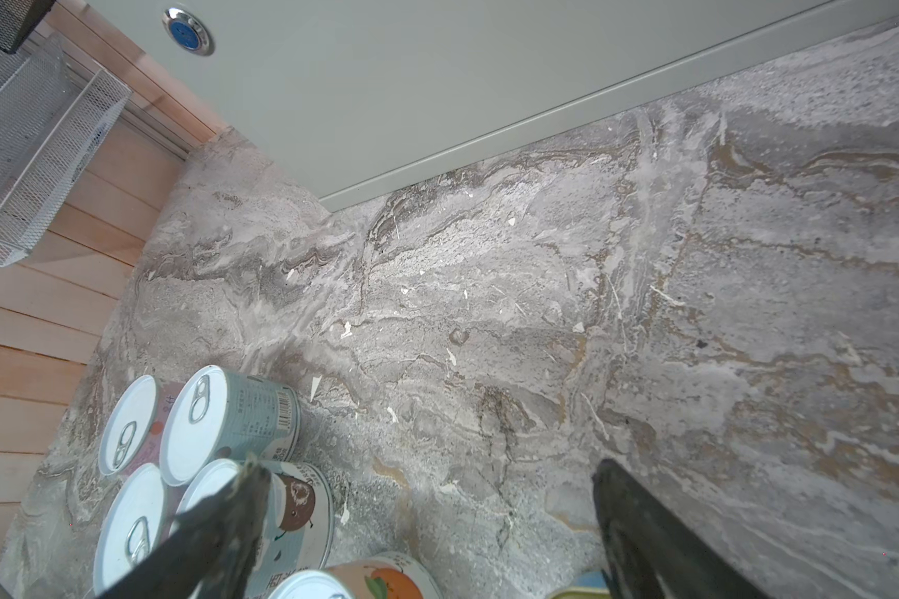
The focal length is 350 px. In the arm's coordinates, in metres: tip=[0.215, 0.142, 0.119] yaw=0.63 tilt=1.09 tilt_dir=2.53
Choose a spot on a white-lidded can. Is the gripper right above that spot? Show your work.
White-lidded can: at (135, 425)
Spot straight below the gripper: (538, 485)
Gap right in the image ≈ -0.309 m
Gap up in the image ≈ 0.047 m
Image right, in the arm's axes = (cos(yaw), sin(yaw)) = (cos(0.63), sin(0.63)) = (0.808, 0.589)
Image up, in the arm's axes = (-sin(yaw), cos(yaw)) = (-0.589, 0.808)
Move = gap right * image right + gap up * image up = -0.309 * (0.808, 0.589) + 0.047 * (-0.589, 0.808) = (-0.277, -0.144) m
New position = tip + move = (0.215, 0.142) + (-0.277, -0.144) = (-0.062, -0.002) m
Length of the move = sqrt((-0.277)^2 + (-0.144)^2) = 0.312 m
Lined up (within 0.02 m)? 0.312 >= 0.02, so no
